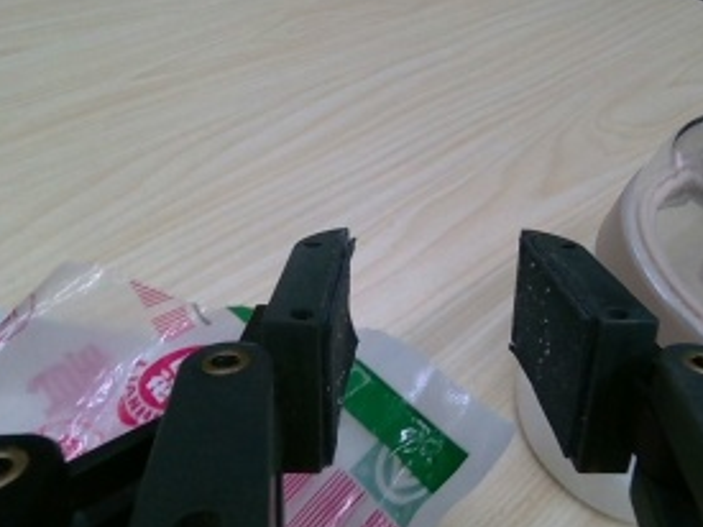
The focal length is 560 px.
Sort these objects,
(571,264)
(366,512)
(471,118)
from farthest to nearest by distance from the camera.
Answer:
(471,118) → (366,512) → (571,264)

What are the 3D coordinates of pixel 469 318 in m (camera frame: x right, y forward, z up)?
(0.048, 0.221, -0.022)

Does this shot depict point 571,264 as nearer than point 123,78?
Yes

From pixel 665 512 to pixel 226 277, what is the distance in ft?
0.614

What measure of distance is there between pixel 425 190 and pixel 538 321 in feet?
0.585

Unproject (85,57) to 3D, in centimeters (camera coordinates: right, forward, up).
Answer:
(-14.5, 31.8, 11.3)

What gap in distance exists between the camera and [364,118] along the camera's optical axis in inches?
11.82

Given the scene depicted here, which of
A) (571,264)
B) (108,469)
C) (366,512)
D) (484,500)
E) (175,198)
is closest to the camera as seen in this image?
(108,469)

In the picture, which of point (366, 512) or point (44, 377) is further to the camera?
point (44, 377)

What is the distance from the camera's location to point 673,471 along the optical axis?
0.066m

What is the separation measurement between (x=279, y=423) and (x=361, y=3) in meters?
0.362

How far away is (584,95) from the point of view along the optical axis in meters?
0.331

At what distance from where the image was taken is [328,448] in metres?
0.086

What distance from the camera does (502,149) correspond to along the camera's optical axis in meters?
0.292

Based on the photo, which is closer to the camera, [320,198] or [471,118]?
[320,198]

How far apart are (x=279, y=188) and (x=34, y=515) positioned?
0.705 feet

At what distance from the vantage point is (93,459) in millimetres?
69

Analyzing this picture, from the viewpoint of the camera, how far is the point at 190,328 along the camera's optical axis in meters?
0.168

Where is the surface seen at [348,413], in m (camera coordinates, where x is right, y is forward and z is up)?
(0.000, 0.135, -0.036)

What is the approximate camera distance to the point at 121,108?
291mm

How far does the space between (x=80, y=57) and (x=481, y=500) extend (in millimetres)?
303

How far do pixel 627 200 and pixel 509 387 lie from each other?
9.3 cm

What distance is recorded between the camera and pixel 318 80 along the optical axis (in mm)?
319
